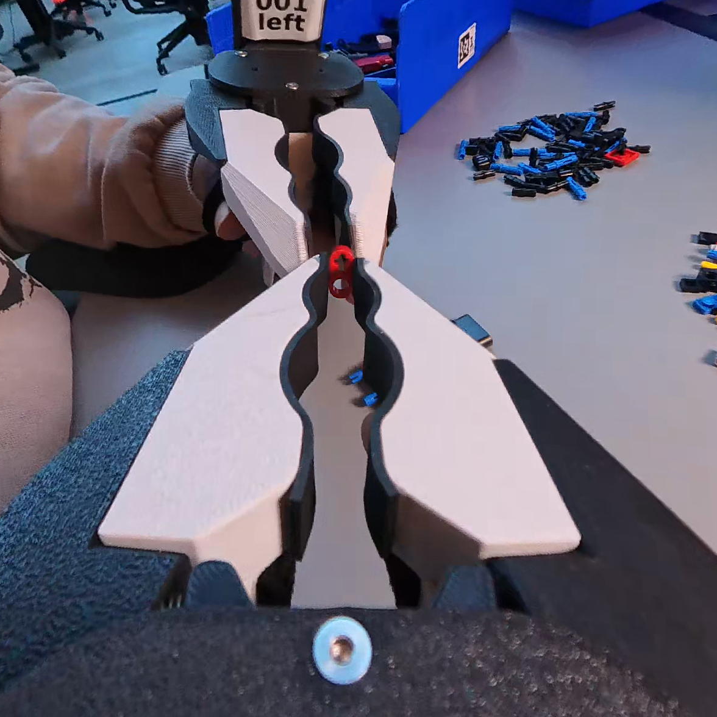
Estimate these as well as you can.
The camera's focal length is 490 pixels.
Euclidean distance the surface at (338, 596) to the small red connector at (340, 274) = 12.3 cm
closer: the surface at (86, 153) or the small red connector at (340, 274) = the small red connector at (340, 274)
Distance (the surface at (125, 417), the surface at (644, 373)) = 22.6 cm
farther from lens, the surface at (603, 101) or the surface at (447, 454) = the surface at (603, 101)
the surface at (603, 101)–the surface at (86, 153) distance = 40.7 cm
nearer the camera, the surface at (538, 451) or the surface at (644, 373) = the surface at (538, 451)
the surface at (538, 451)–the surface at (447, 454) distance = 1.4 cm
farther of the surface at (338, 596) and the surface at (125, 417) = the surface at (338, 596)
